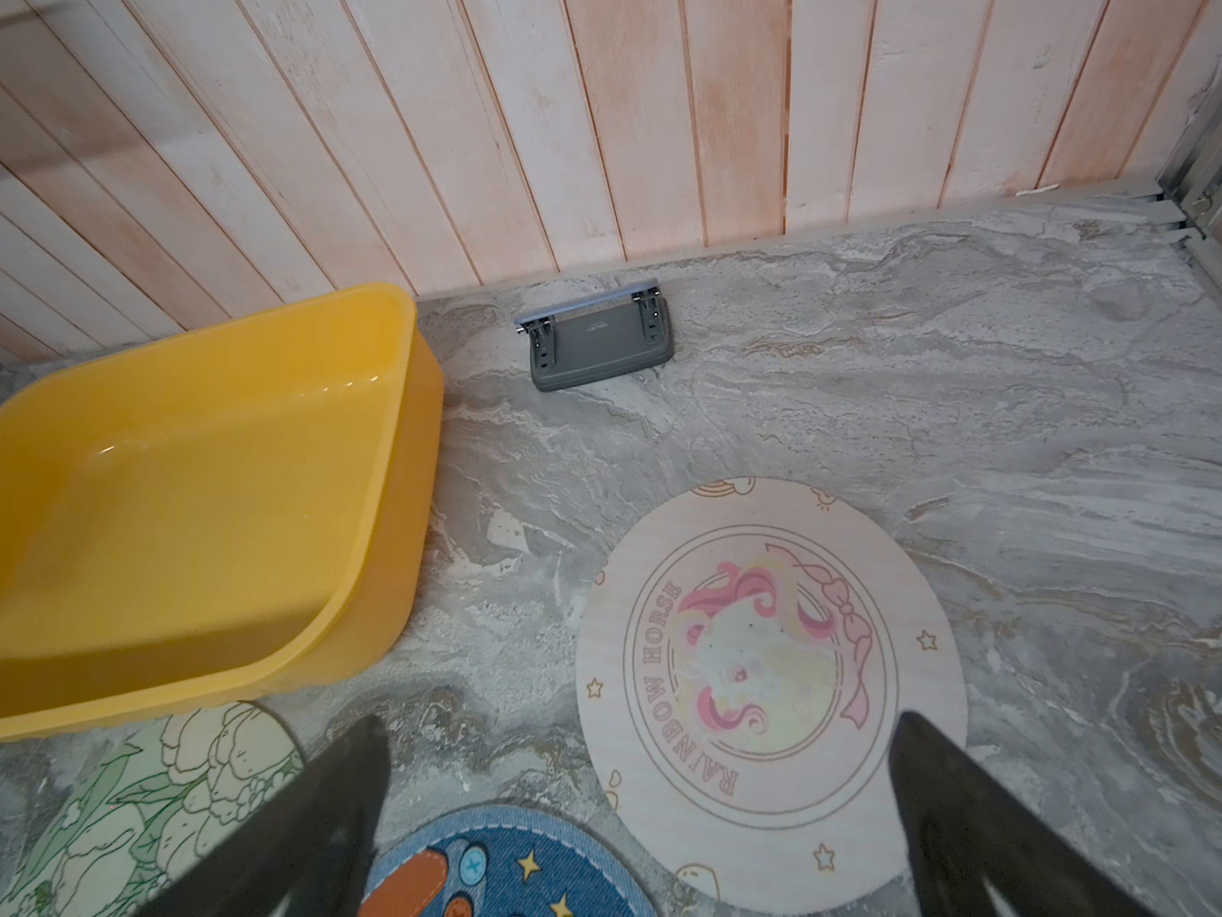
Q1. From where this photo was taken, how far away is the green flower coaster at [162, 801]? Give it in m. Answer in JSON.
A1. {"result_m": 0.281}

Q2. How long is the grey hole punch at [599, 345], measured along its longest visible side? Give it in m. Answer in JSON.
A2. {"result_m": 0.105}

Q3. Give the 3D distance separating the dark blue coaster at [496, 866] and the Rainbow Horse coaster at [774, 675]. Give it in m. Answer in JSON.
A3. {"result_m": 0.149}

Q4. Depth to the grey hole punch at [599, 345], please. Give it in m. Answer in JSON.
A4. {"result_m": 0.366}

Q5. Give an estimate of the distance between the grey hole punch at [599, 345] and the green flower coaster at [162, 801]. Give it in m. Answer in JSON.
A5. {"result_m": 0.352}

